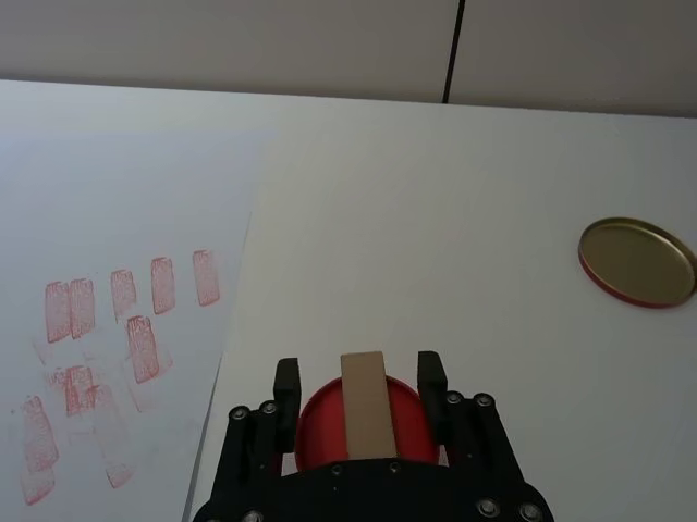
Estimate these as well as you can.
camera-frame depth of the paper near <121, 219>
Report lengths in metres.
roughly 0.285 m

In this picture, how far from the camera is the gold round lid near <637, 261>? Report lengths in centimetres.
roughly 25.4 cm

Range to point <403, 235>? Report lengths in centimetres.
roughly 27.4 cm

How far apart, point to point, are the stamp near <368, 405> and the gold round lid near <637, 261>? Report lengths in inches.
roughly 7.9 in

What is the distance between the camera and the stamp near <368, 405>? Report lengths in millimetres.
roughly 156 mm

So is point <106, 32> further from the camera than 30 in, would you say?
no

